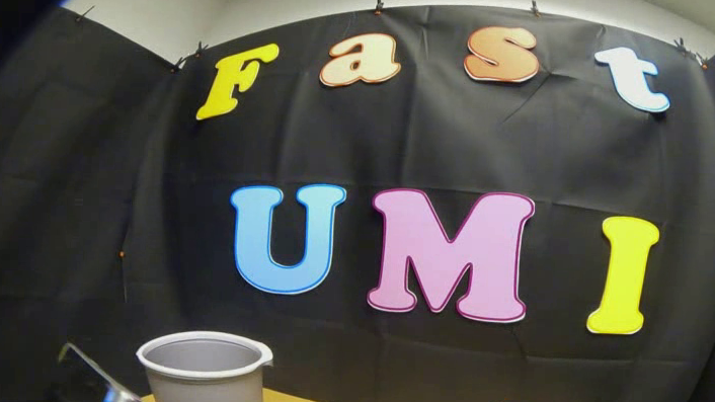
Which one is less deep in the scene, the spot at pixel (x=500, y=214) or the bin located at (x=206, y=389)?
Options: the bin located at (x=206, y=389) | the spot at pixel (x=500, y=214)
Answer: the bin located at (x=206, y=389)
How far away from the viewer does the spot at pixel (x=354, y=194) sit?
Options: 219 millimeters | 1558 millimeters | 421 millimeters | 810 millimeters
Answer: 810 millimeters
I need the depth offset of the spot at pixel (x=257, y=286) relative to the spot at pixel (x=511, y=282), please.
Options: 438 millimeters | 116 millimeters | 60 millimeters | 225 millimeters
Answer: 225 millimeters
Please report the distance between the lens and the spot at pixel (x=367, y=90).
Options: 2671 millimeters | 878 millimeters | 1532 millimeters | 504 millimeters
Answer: 878 millimeters
